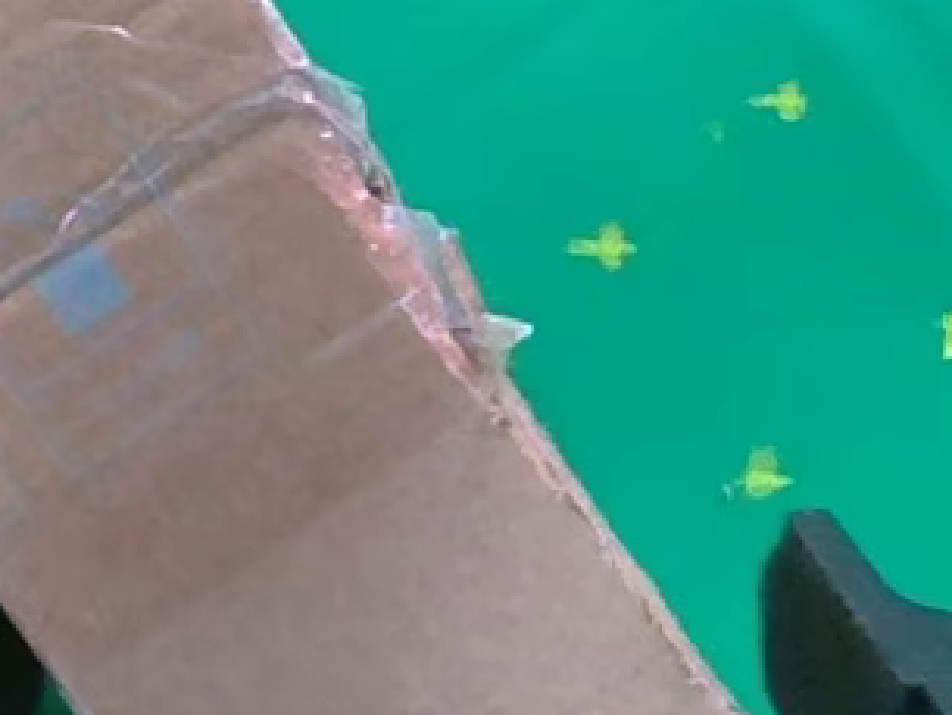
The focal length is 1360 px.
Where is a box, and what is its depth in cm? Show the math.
Position in the image: (241, 435)
Edges: (79, 711), (522, 402)
Apparent span = √((522 − 79)² + (711 − 402)²) = 540 px
Actual span ≈ 4.9 cm
Depth = focal length × actual span ÷ apparent span = 1360 × 4.9 ÷ 540 = 12.3 cm
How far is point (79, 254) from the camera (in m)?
0.124
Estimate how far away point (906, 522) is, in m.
0.387
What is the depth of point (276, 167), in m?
0.124
